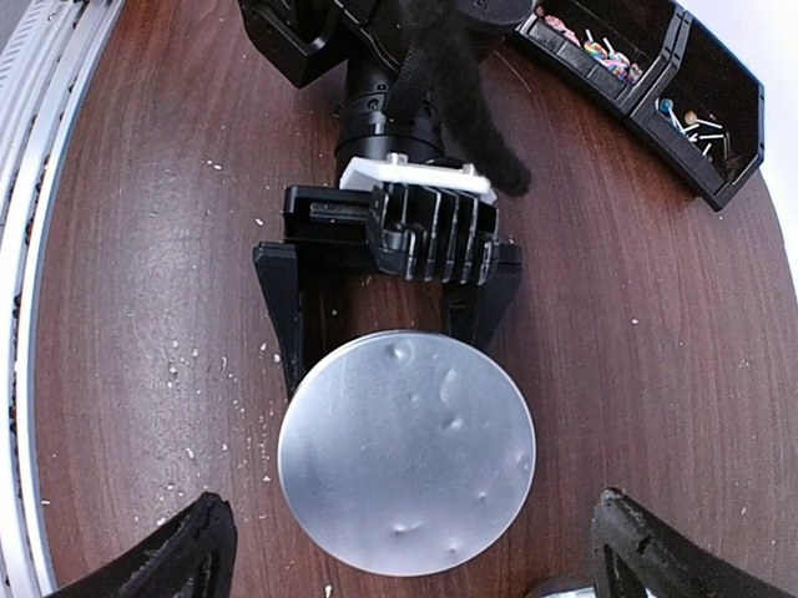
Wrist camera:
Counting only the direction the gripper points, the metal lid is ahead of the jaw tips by 3.7 cm.
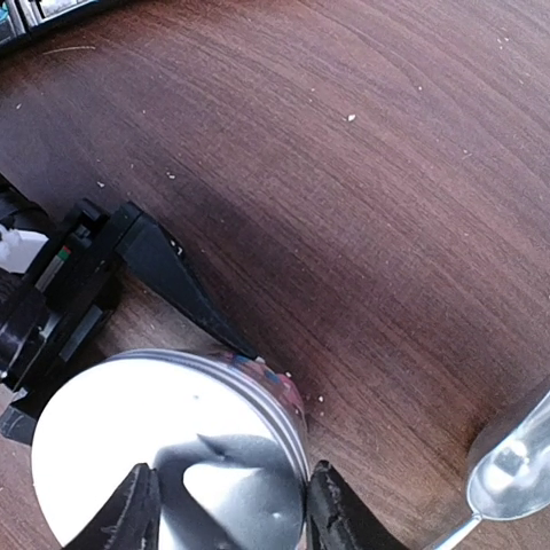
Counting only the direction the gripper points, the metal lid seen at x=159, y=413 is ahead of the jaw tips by 1.3 cm.
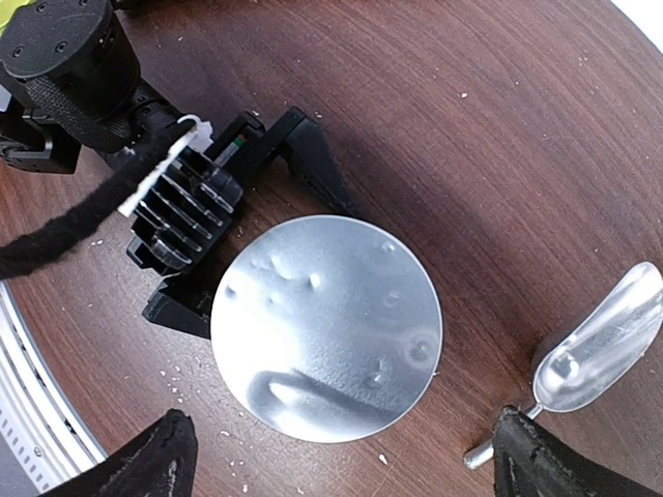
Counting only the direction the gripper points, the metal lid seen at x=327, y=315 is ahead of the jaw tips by 3.8 cm.
